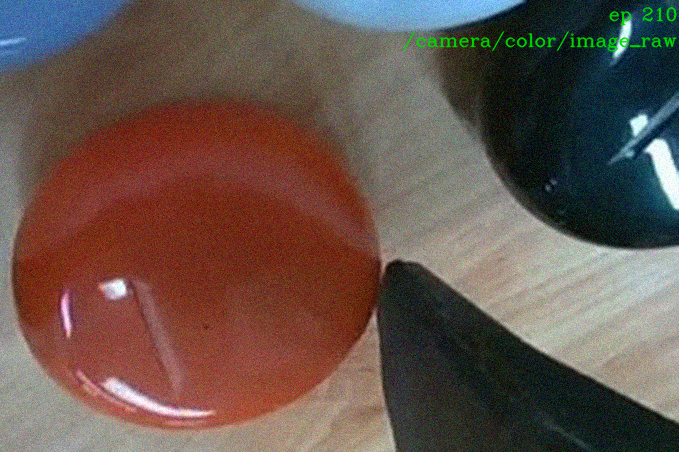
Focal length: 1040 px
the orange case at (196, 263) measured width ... 4.9 cm
